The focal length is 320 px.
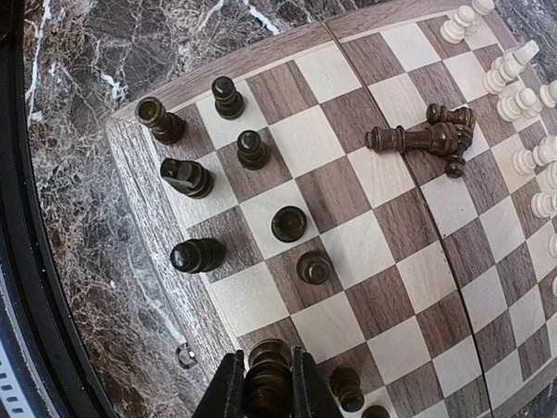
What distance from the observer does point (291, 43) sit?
0.163 meters

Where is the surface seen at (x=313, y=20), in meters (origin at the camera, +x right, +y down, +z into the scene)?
(0.026, -0.131, 0.193)

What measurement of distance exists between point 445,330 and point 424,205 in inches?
2.75

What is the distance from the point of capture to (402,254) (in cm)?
15.3

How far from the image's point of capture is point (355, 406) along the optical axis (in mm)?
121

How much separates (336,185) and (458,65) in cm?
11.5

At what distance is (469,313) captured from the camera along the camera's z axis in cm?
15.0

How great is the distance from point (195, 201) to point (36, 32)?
0.239m

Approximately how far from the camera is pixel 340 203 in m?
0.156

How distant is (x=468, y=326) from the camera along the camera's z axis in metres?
0.149

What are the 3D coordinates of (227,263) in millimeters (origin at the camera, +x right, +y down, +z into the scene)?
(-25, 27, 154)

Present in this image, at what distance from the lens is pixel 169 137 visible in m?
0.153

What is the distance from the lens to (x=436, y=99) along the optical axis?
161 mm

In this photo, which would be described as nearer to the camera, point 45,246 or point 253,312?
point 253,312

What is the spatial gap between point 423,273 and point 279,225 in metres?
0.085

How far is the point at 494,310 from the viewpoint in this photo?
0.150 m

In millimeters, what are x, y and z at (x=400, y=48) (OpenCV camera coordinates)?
(74, -96, 164)

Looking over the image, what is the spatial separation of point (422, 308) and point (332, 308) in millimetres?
49

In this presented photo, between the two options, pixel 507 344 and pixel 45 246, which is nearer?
pixel 507 344

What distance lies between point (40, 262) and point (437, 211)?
0.258 metres

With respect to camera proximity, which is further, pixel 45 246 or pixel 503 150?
pixel 45 246
